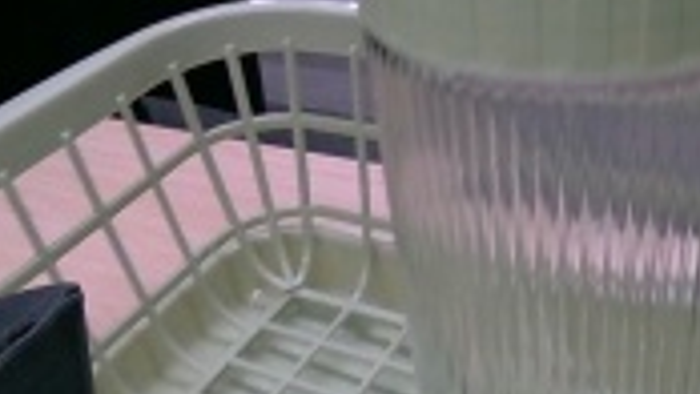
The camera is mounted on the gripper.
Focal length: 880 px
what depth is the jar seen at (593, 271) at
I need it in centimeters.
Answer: Close to 14.2 centimeters.
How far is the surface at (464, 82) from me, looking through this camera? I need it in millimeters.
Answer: Estimated at 133 millimeters.
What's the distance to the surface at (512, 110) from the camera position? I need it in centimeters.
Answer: It's about 13.1 centimeters away.
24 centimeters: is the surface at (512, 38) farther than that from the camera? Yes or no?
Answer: No
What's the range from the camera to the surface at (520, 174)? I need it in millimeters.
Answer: 136 millimeters or so.
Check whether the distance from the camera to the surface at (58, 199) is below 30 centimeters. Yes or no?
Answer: No
